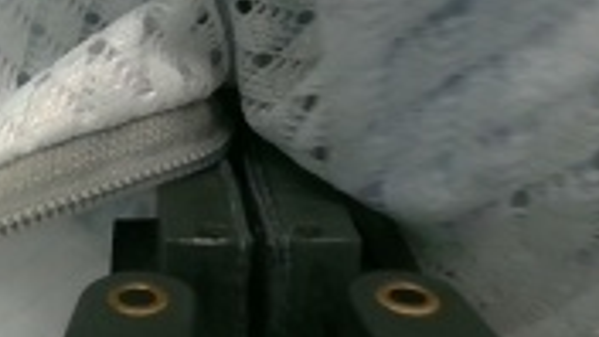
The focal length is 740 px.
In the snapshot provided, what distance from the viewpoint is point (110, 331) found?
64mm

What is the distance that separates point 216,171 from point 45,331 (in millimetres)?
33

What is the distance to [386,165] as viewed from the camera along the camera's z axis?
0.08 metres

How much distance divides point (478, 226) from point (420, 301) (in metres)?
0.01

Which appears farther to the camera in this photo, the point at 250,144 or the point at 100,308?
the point at 250,144

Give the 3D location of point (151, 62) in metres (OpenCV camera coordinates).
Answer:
(-0.016, -0.012, 0.080)

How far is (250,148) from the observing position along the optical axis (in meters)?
0.09

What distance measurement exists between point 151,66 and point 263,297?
0.03 m

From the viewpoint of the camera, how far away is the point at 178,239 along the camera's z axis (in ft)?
0.25

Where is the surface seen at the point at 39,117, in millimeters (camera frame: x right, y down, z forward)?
(-28, -6, 77)

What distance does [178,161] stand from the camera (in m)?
0.09

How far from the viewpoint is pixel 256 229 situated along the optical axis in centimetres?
8.2

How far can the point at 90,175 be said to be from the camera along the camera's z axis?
8.4 centimetres

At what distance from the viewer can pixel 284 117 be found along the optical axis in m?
0.09

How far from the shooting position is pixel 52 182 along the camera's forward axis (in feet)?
0.27

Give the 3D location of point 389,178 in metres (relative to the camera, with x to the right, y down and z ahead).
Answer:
(0.009, 0.001, 0.084)

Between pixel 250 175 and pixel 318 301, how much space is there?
19mm
